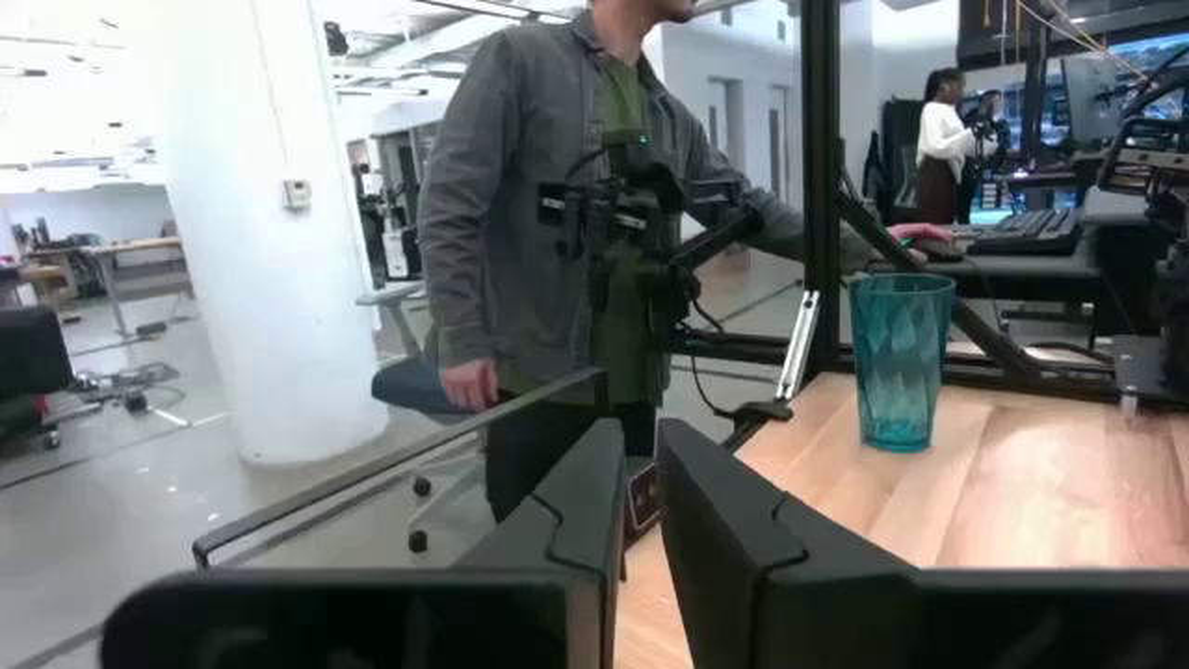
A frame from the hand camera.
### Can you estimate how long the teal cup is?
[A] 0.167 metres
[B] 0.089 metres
A

